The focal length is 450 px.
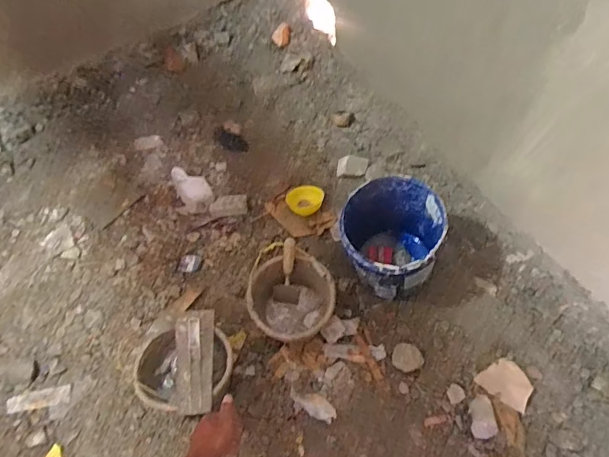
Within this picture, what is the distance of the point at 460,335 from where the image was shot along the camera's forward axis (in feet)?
4.598

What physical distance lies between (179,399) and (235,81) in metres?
1.291

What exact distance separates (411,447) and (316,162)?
3.418 ft

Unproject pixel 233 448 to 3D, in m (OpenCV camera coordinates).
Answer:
(-0.198, 0.614, 1.265)

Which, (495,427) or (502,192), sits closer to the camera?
(495,427)

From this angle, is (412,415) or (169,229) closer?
(412,415)

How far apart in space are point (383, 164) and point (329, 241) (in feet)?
1.281

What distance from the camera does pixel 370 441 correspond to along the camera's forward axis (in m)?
1.265

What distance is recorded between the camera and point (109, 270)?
4.908ft

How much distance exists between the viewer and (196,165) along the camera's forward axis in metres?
1.754

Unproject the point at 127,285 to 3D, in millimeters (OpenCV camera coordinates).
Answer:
(-570, 183, 1472)

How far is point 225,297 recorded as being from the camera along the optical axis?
1.502 meters

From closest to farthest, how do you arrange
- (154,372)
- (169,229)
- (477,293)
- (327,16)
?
1. (154,372)
2. (477,293)
3. (169,229)
4. (327,16)

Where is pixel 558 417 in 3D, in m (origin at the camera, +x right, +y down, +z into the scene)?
(0.725, 0.541, 1.269)

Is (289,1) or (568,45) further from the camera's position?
(289,1)

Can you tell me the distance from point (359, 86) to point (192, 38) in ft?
2.505

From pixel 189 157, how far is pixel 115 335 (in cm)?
72.1

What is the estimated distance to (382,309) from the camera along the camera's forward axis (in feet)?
4.815

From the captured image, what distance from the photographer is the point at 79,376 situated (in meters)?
1.322

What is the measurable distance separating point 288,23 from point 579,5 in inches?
51.26

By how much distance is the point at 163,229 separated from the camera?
5.315 ft

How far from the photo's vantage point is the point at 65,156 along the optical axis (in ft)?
5.333

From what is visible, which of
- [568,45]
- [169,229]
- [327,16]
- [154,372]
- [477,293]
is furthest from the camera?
[327,16]
